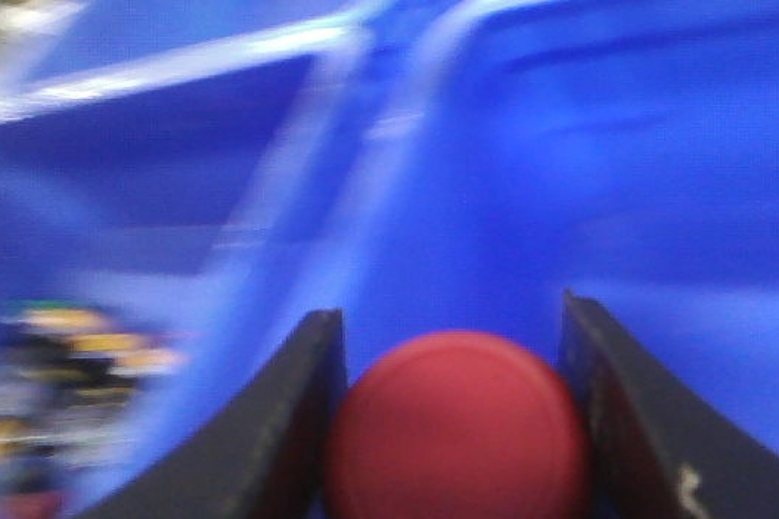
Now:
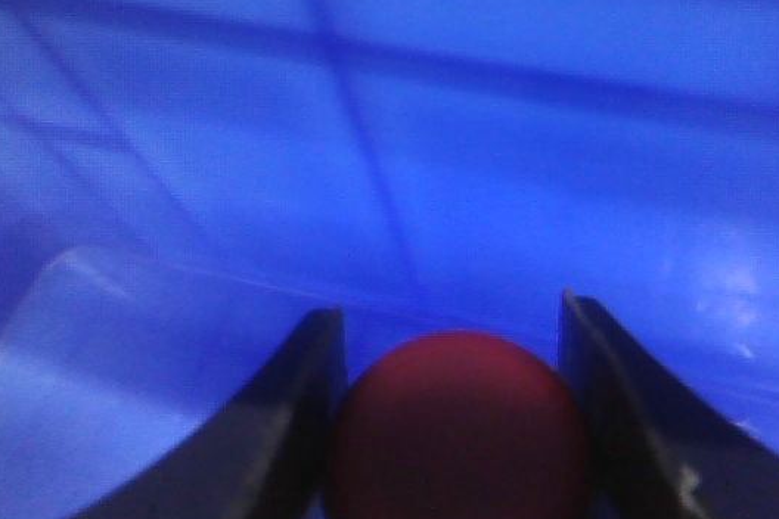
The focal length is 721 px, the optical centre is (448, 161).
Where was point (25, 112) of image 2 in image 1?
[600, 120]
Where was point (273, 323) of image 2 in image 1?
[733, 233]
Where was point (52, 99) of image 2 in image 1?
[621, 106]
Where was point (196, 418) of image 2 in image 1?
[704, 290]
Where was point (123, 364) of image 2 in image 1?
[646, 273]
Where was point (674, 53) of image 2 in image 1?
out of view
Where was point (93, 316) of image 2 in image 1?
[617, 252]
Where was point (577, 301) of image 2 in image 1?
on the gripper
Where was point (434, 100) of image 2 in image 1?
out of view
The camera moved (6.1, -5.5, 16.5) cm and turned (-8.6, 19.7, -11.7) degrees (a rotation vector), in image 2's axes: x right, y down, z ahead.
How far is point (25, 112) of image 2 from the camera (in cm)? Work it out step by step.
In image 1: (600, 120)
Lens distortion: small
Without the rotation = (600, 120) rotated by (8.6, -19.7, 11.7) degrees = (367, 17)
Disparity in x = 367 − 25 = 342 px
Pixels from centre = 367 − 448 = -81 px
Depth = (focal length × move right − pixels from centre × move ahead) / disparity = (721 × 6.1 − (-81) × 16.5) / 342 = (4398.1 − (-1336.5)) / 342 = 5734.6 / 342 = 16.8 cm
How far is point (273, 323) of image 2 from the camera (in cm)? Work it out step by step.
In image 1: (733, 233)
Lens distortion: small
Without the rotation = (733, 233) rotated by (8.6, -19.7, 11.7) degrees = (464, 151)
Disparity in x = 464 − 273 = 191 px
Pixels from centre = 464 − 448 = 16 px
Depth = (focal length × move right − pixels from centre × move ahead) / disparity = (721 × 6.1 − 16 × 16.5) / 191 = (4398.1 − 264) / 191 = 4134.1 / 191 = 21.6 cm
